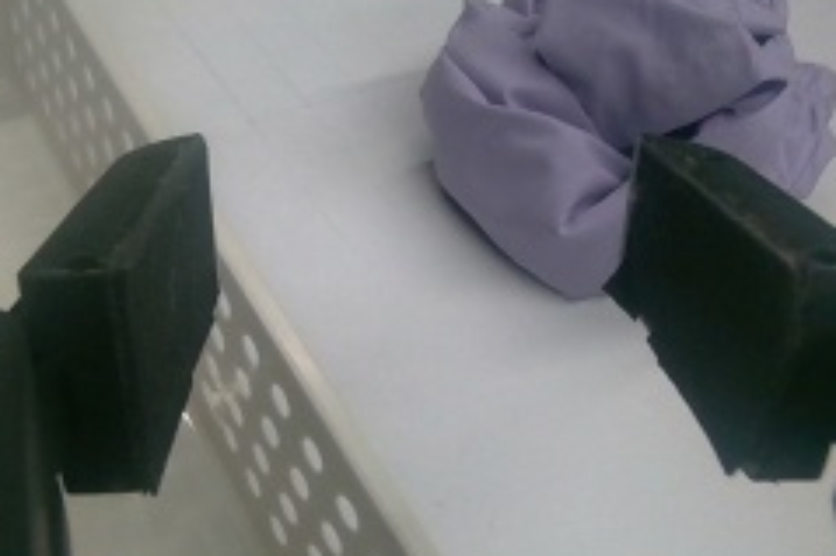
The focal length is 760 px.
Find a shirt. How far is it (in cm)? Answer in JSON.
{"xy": [627, 85], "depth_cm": 27.7}
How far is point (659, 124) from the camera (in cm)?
28.1
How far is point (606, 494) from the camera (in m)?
0.258
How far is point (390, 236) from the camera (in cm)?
31.0
